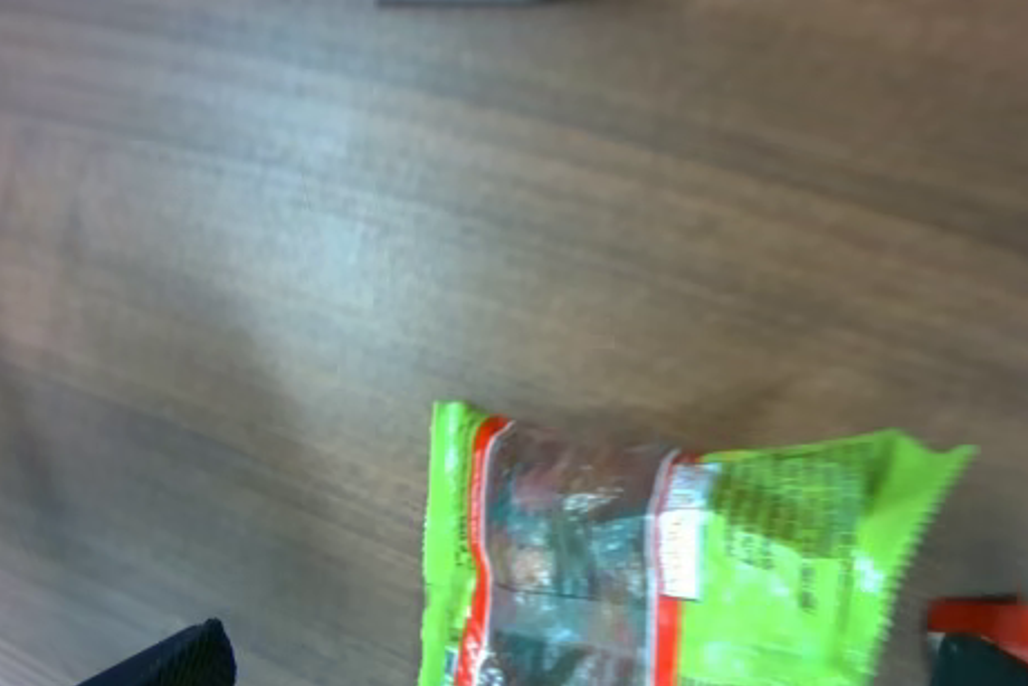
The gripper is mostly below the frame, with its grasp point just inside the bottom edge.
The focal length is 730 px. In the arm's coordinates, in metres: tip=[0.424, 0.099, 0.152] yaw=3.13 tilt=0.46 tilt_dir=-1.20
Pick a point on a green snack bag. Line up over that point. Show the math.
Green snack bag: pixel (660, 582)
Where the gripper would land: (652, 526)
Offset right in the image ≈ 0.003 m
Offset up in the image ≈ -0.015 m
Image right, in the arm's axes = (cos(yaw), sin(yaw)) = (cos(3.13), sin(3.13)) = (-1.000, 0.012)
Image up, in the arm's axes = (-sin(yaw), cos(yaw)) = (-0.012, -1.000)
Move = offset right × image right + offset up × image up = 0.003 × (-1.000, 0.012) + (-0.015) × (-0.012, -1.000) = (-0.003, 0.015) m
Target = tip + move = (0.424, 0.099) + (-0.003, 0.015) = (0.421, 0.114) m
Distance to move = √((-0.003)² + 0.015²) = 0.015 m
Already lined up (within 0.02 m)? 0.015 < 0.02, so yes
